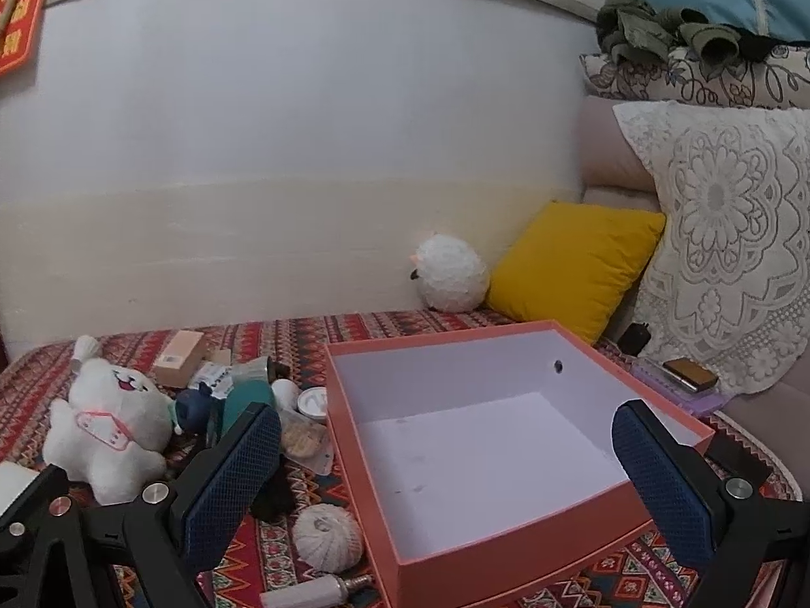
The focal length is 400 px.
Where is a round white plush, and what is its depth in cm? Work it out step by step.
Position in the image: (449, 272)
Opposite edges: (413, 273), (489, 273)
Span in the image = 489 - 413 = 76 px
Physical span ~ 18.2 cm
Depth = focal length * physical span / span in the image = 400 * 18.2 / 76 = 95.8 cm
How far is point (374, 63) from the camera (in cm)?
81.6
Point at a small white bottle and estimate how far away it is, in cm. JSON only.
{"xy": [309, 594], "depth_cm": 25.8}
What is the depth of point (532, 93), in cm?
99.7
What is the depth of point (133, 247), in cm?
70.7
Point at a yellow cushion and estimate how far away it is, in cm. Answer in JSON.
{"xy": [570, 265], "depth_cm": 87.4}
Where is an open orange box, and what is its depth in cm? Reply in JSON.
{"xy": [521, 559], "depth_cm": 26.2}
